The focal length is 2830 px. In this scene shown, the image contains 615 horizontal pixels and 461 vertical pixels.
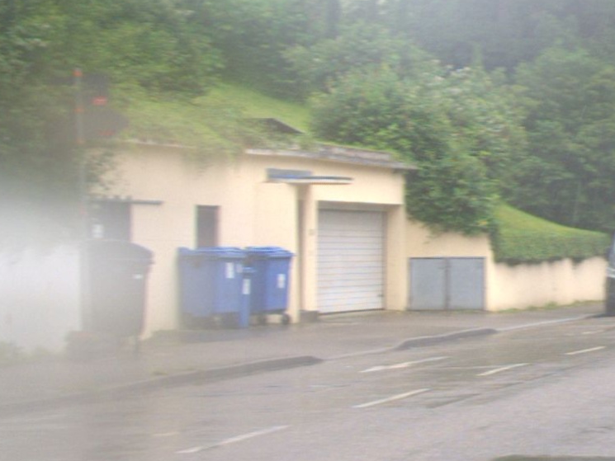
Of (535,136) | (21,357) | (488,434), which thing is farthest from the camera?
(535,136)

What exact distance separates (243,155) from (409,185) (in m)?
9.96

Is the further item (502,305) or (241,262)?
(502,305)

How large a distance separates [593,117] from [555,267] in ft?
32.7

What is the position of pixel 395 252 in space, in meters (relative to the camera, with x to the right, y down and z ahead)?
(1.77, 0.44, 57.60)

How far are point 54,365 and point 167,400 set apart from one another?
14.6ft

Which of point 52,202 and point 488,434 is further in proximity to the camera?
point 52,202

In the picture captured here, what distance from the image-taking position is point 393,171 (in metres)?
56.0

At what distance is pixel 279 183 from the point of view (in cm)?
4955

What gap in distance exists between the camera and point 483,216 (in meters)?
58.6

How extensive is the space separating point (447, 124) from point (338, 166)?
7.02 m

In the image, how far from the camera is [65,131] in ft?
113

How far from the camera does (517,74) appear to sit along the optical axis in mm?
64250

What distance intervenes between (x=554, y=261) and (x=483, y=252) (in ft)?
14.7

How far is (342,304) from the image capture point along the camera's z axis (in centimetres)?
5397

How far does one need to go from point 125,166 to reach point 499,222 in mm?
23426

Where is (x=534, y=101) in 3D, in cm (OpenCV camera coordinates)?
(517, -293, 6423)

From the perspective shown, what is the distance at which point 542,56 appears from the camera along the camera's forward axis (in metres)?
78.0

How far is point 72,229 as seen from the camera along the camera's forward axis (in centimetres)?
3432

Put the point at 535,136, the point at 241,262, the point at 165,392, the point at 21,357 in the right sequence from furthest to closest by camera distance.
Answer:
the point at 535,136 > the point at 241,262 > the point at 21,357 > the point at 165,392

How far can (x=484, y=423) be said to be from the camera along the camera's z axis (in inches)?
874

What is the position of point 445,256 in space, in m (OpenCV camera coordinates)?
(2.88, 0.55, 58.97)

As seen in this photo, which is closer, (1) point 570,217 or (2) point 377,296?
(2) point 377,296
